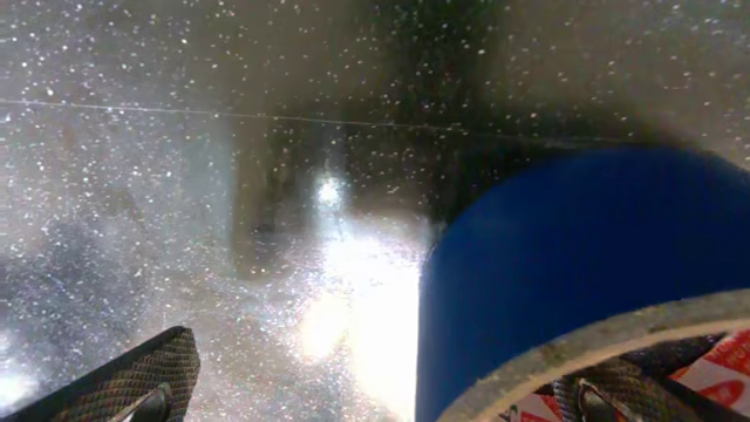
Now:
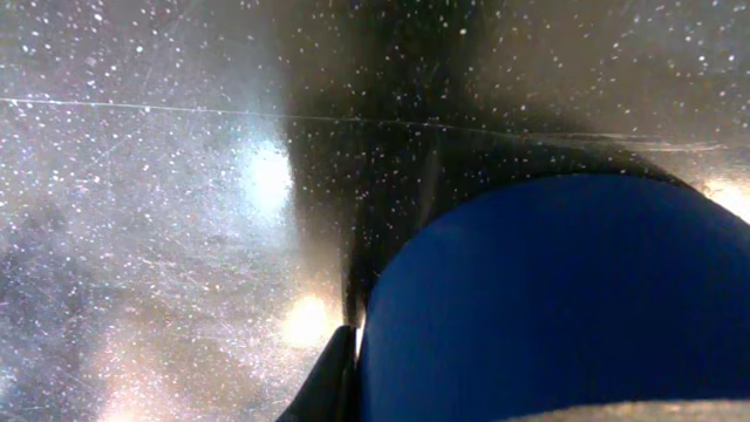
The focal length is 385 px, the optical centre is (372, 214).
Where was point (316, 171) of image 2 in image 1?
[354, 168]
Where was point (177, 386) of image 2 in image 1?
[220, 363]
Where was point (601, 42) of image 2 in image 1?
[600, 61]
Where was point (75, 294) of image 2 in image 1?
[140, 275]
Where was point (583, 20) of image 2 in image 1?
[583, 42]
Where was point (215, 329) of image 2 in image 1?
[257, 310]
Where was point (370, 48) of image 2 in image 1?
[404, 65]
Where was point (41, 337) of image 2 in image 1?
[107, 313]
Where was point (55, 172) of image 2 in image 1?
[135, 168]
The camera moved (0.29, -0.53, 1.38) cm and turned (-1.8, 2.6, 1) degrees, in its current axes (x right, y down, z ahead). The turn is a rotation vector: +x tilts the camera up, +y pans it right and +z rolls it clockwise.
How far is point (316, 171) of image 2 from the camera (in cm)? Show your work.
Same point in image 1: (354, 168)
Lens distortion: small
Without the rotation = (354, 168) rotated by (1.8, -2.6, -1) degrees = (335, 156)
Parallax in x = 335 - 316 = 19 px
Pixels from centre = 335 - 372 = -37 px
Depth = (focal length * move right - pixels from centre * move ahead) / parallax = (385 * 0.29 - (-37) * 1.38) / 19 = (111.65 - (-51.06)) / 19 = 162.71 / 19 = 8.6 cm
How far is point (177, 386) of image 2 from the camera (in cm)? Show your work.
Same point in image 1: (220, 363)
Lens distortion: small
Without the rotation = (220, 363) rotated by (1.8, -2.6, -1) degrees = (204, 355)
Parallax in y = 355 - 386 = -31 px
Pixels from centre = 355 - 214 = 141 px
Depth = (focal length * move down - pixels from centre * move ahead) / parallax = (385 * (-0.53) - 141 * 1.38) / (-31) = (-204.05 - 194.58) / (-31) = -398.63 / (-31) = 12.9 cm
